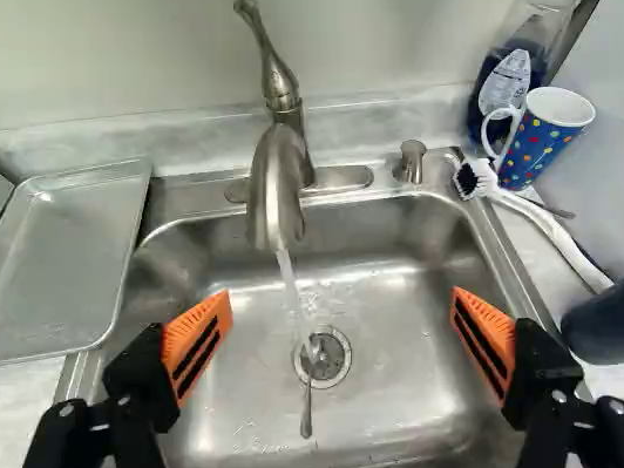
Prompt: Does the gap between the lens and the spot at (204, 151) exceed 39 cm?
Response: yes

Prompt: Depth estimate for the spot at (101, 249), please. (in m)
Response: ~0.484 m

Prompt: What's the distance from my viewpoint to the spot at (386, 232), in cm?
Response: ~53.6 cm

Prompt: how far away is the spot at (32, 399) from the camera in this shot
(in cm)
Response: ~40.2 cm

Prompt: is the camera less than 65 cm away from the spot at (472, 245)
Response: yes

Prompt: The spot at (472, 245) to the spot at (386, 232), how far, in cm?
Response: ~15.7 cm

